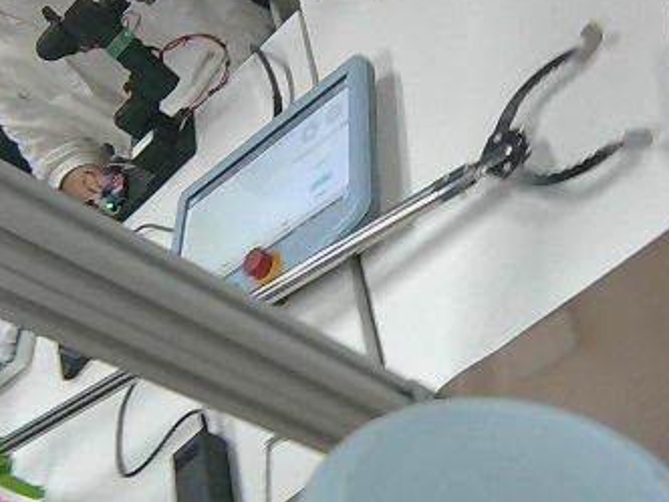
From where this photo was taken, how far away is the surface at (351, 390) in cm?
52.4 cm
Pick the nearer of the surface at (659, 113) and the surface at (204, 134).
the surface at (659, 113)
How much further from the camera does the surface at (480, 309) appear to be than the surface at (154, 265) in cm?
24.5 cm
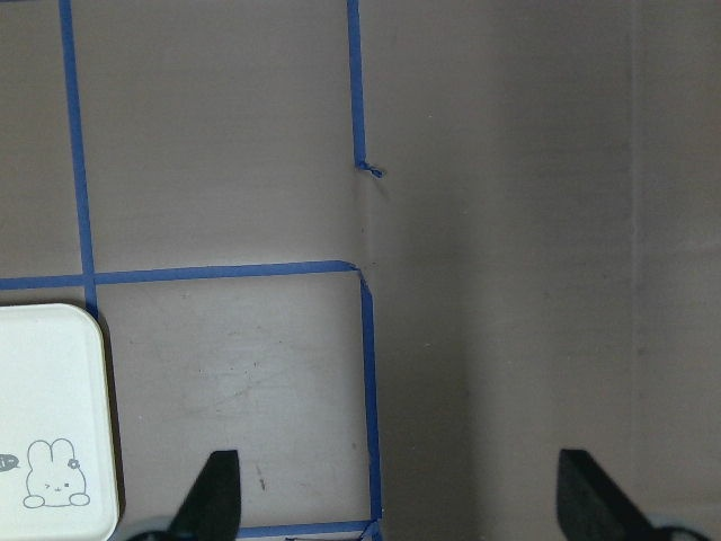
From where this photo was taken, how far away is the surface at (576, 495) in cm?
13.4 cm
